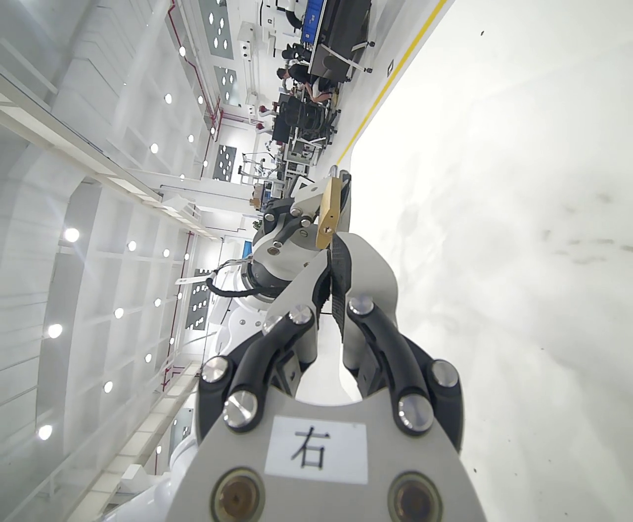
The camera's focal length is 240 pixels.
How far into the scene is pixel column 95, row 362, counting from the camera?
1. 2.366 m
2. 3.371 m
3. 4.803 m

2

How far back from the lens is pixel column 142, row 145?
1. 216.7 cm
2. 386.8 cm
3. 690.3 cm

2

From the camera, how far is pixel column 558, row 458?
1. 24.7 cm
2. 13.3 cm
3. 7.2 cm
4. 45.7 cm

2

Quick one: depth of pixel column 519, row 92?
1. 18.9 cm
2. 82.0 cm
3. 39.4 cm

1

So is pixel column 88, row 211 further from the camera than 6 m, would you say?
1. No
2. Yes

1

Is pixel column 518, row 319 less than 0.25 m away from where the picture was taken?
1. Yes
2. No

1

